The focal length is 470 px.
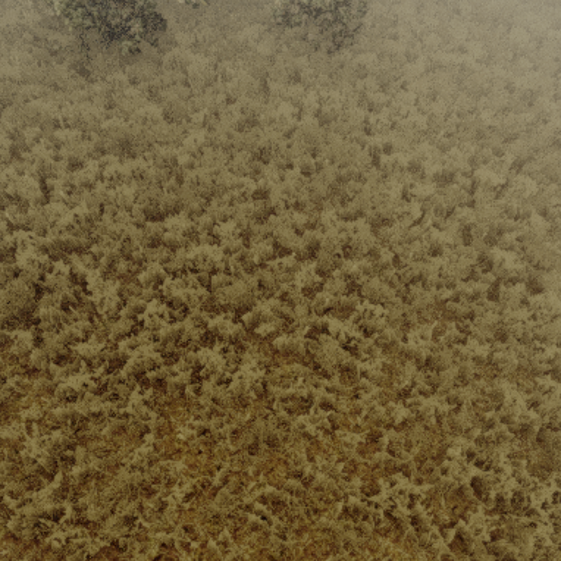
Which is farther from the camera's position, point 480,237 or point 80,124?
point 80,124

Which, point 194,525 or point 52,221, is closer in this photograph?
point 194,525

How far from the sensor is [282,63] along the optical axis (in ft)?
40.8

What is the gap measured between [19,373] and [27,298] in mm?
1343

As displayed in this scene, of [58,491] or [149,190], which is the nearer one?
[58,491]

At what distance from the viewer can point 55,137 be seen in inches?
424

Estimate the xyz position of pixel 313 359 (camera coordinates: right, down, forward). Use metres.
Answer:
(0.55, 1.35, 7.85)

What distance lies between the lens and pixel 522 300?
8.85m

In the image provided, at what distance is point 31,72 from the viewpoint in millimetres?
11928

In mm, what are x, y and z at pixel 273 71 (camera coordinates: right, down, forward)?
(-191, -5323, 12512)

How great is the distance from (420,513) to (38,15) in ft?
50.4

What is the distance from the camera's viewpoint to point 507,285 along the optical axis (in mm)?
8874

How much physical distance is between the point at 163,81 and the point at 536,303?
9.81 meters

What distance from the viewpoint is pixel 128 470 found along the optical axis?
611cm

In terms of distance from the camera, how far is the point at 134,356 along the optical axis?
23.3ft

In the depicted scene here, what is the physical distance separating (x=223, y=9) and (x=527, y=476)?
14.6 m

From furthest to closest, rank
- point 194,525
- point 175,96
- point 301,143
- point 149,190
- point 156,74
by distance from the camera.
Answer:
point 156,74, point 175,96, point 301,143, point 149,190, point 194,525

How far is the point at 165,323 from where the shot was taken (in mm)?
7649

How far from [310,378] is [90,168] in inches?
249

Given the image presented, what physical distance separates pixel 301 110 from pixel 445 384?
807cm

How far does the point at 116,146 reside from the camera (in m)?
10.8

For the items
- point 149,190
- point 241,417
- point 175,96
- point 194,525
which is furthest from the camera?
point 175,96

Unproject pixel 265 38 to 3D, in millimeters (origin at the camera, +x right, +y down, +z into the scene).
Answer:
(-461, -6784, 13858)
